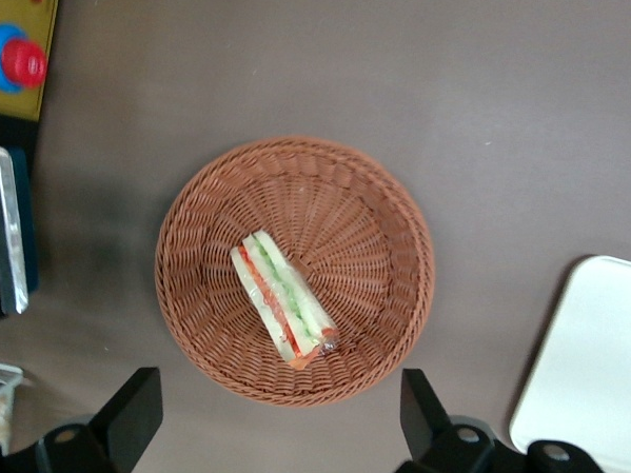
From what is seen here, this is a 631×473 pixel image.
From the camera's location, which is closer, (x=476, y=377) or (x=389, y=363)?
(x=389, y=363)

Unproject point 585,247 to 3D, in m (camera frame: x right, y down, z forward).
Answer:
(0.310, 0.012, 0.467)

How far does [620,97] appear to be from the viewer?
1.438ft

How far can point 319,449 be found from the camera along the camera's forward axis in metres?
0.521

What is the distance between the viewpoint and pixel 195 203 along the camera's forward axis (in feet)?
1.393

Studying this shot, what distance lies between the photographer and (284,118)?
1.473 feet

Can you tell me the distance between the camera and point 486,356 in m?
0.494

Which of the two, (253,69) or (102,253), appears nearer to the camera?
(253,69)

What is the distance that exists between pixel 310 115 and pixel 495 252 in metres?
0.262

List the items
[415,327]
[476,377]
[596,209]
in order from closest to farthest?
[415,327], [596,209], [476,377]

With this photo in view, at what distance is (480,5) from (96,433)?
19.25 inches

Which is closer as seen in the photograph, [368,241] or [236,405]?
[368,241]

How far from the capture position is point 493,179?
456mm

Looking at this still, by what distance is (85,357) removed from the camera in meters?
0.504

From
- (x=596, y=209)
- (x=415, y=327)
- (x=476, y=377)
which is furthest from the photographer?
(x=476, y=377)

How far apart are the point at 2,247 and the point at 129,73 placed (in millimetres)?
219

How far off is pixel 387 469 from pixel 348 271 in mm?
278

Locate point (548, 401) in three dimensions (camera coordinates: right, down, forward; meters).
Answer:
(0.287, 0.204, 0.498)

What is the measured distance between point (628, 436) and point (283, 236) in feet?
1.627

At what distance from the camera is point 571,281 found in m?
0.466

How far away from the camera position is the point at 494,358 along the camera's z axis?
1.619 ft

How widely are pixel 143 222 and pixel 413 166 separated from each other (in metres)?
0.314

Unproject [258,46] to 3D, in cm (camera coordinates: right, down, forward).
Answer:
(-6.1, -20.2, 43.7)
